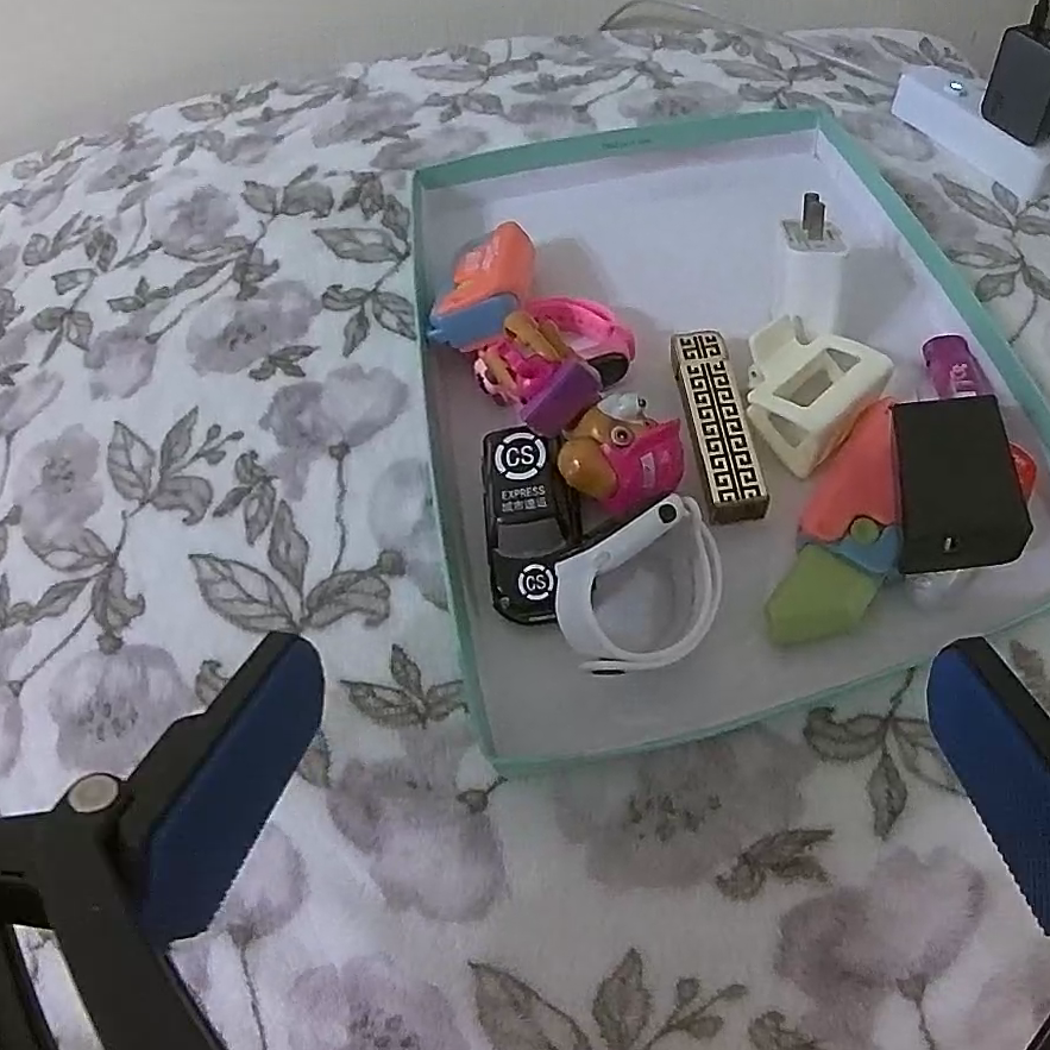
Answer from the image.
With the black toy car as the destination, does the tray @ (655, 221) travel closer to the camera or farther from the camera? closer
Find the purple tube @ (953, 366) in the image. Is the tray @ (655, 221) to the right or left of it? left
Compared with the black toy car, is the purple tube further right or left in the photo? right
